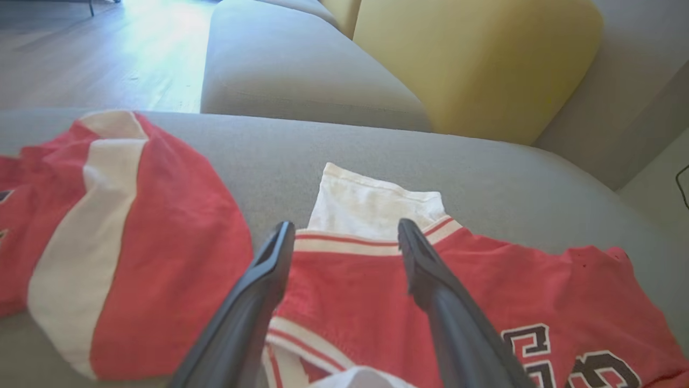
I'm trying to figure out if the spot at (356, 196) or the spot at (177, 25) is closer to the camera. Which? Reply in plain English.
Of the spot at (177, 25) and the spot at (356, 196), the one nearer the lens is the spot at (356, 196).
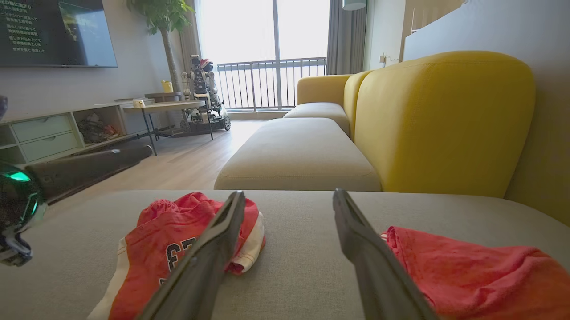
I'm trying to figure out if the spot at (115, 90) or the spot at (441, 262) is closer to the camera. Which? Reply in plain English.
Of the spot at (441, 262) and the spot at (115, 90), the one nearer the lens is the spot at (441, 262).
